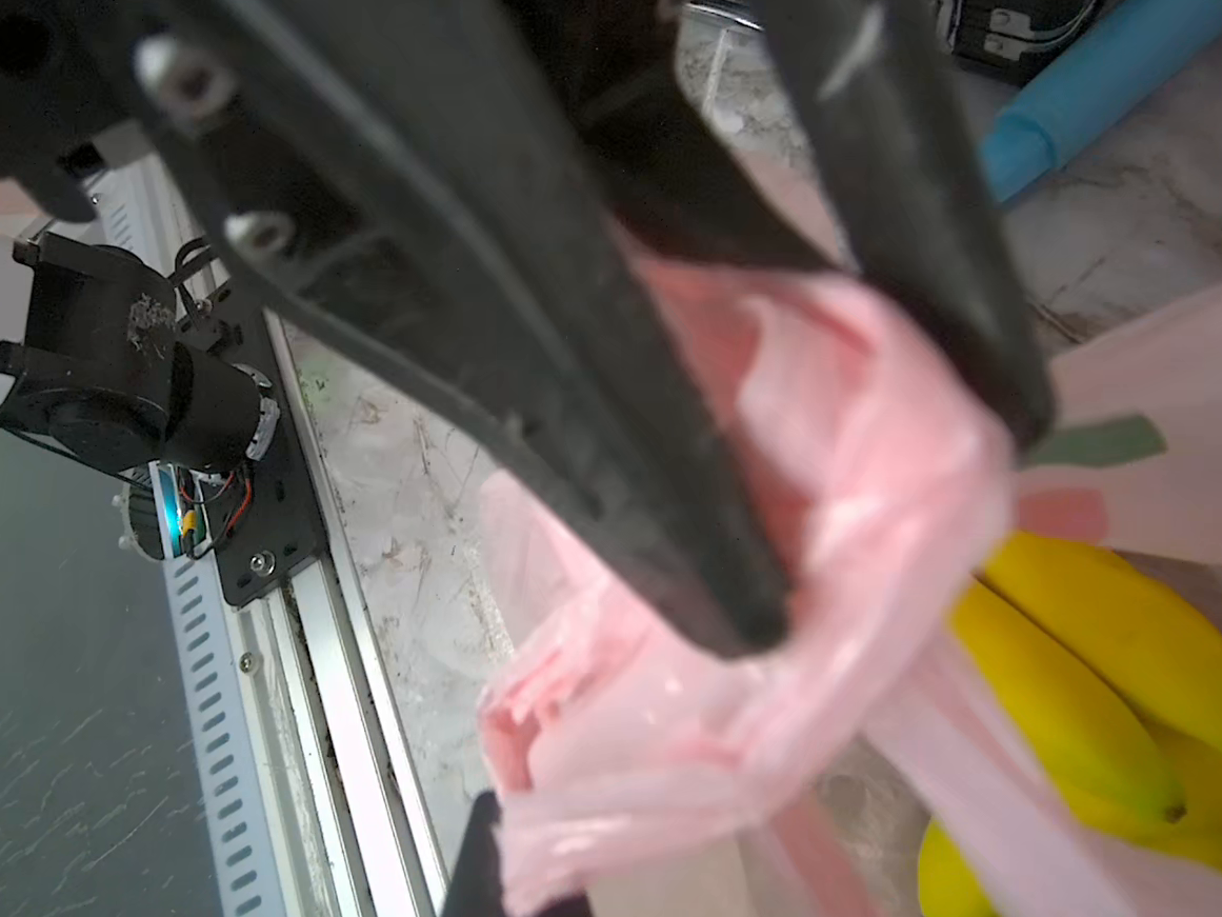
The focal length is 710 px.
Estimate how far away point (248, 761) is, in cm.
37.9
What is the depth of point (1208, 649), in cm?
18.5
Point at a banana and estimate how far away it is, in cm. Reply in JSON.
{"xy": [1152, 645], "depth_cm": 19.0}
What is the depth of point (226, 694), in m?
0.396
